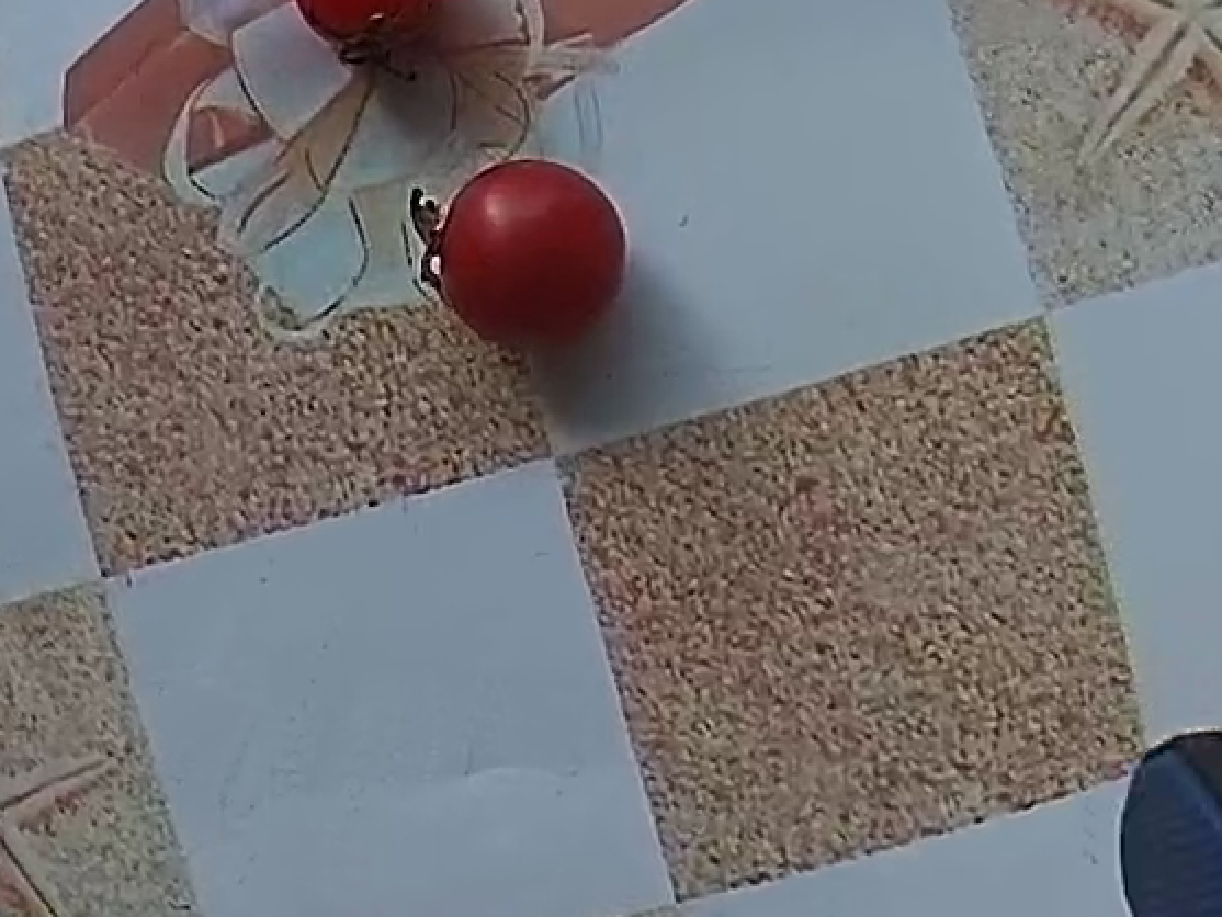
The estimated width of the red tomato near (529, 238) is 2.2 centimeters.
